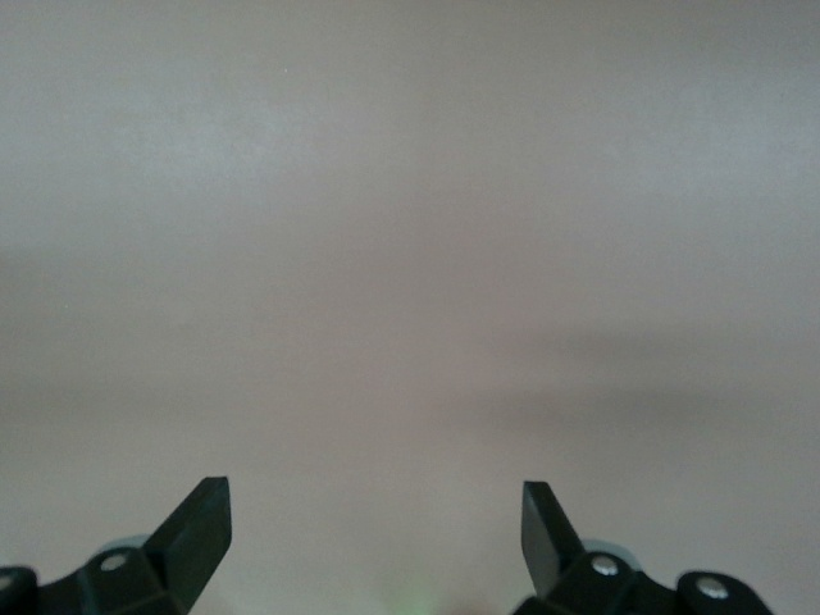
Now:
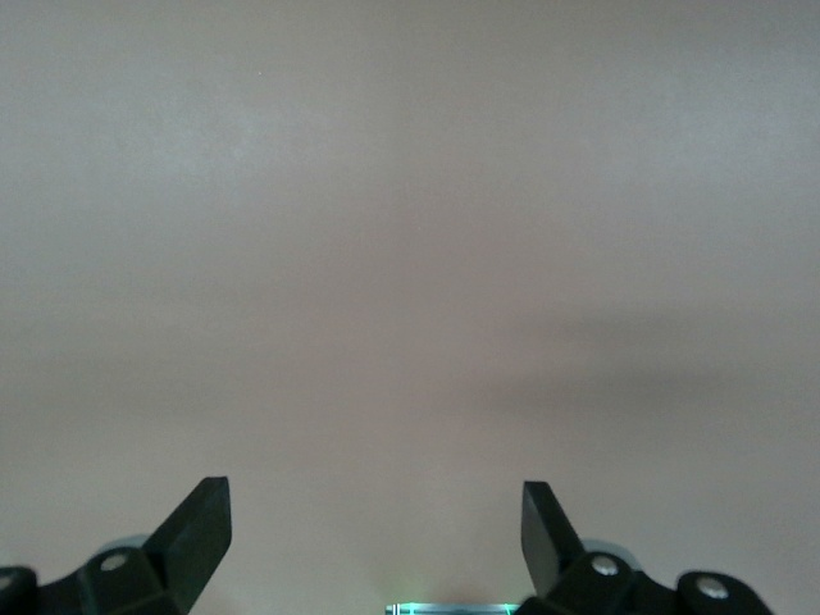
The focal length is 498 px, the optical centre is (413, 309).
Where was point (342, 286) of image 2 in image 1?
[360, 288]
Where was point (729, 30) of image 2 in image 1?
[761, 42]
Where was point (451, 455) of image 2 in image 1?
[464, 465]
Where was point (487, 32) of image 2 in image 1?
[516, 37]
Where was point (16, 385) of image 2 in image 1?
[23, 378]
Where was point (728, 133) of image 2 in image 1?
[756, 147]
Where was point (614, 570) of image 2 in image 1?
on the gripper
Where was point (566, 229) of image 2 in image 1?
[590, 239]
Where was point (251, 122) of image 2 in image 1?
[275, 119]
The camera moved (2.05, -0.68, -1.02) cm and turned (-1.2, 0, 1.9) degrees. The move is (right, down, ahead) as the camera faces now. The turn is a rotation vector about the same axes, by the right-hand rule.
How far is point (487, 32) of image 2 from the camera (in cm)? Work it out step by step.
Match in image 1: (516, 37)
Lens distortion: small
With the camera's turn undone = (516, 37) rotated by (1.2, 0, -1.9) degrees = (508, 20)
Parallax in x = 508 − 487 = 21 px
Pixels from centre = 508 − 413 = 95 px
Depth = (focal length × move right − pixels from centre × move ahead) / parallax = (498 × 2.05 − 95 × (-1.02)) / 21 = (1020.9 − (-96.9)) / 21 = 1117.8 / 21 = 53.2 cm
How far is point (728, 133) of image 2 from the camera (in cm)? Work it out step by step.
Match in image 1: (756, 147)
Lens distortion: small
With the camera's turn undone = (756, 147) rotated by (1.2, 0, -1.9) degrees = (753, 124)
Parallax in x = 753 − 728 = 25 px
Pixels from centre = 753 − 413 = 340 px
Depth = (focal length × move right − pixels from centre × move ahead) / parallax = (498 × 2.05 − 340 × (-1.02)) / 25 = (1020.9 − (-346.8)) / 25 = 1367.7 / 25 = 54.7 cm
